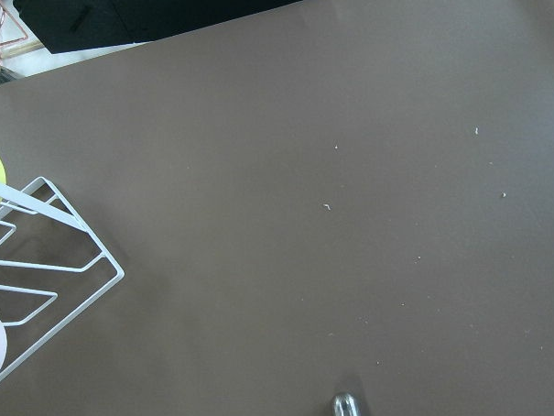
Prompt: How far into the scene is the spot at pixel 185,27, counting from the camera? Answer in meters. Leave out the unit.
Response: 0.518

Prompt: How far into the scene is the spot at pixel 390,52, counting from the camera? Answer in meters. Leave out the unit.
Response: 0.470

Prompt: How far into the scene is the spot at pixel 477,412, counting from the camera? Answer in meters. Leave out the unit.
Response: 0.383

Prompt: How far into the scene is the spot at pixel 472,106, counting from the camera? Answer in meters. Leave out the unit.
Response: 0.454

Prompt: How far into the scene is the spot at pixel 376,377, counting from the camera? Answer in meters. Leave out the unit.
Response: 0.390

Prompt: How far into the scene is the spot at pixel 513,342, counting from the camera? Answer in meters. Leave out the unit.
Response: 0.397

